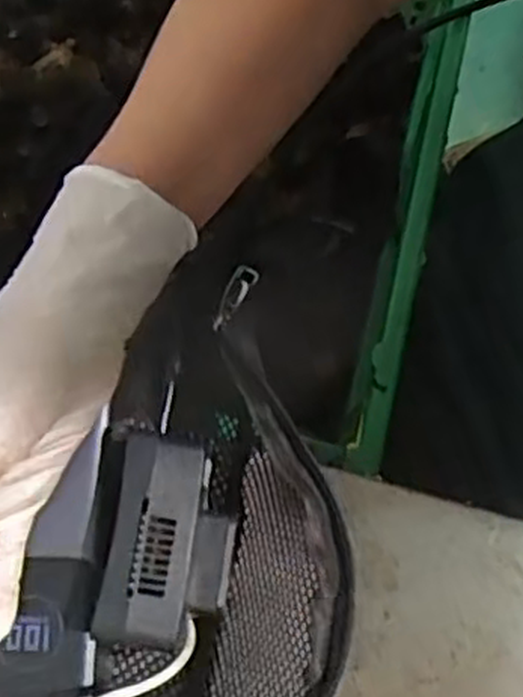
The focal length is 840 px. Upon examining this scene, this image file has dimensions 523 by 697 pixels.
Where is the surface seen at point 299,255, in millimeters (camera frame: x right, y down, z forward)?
(24, -62, 545)

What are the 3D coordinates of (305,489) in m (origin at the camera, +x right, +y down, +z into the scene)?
(0.015, 0.049, 0.314)

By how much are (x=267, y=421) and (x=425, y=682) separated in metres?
0.143

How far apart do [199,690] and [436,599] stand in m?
0.109

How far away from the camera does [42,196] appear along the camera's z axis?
0.569m

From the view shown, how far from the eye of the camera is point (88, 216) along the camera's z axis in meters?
0.281

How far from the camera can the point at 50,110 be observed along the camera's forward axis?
58.1 centimetres

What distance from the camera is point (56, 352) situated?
272 mm

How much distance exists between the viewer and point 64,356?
0.901 feet

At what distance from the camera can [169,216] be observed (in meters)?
0.305

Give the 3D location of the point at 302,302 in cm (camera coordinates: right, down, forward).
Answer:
(2.6, -3.2, 55.8)

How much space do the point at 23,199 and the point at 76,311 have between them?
0.320 meters

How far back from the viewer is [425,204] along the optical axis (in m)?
0.440

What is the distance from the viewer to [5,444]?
0.844 ft

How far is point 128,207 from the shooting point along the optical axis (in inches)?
11.26
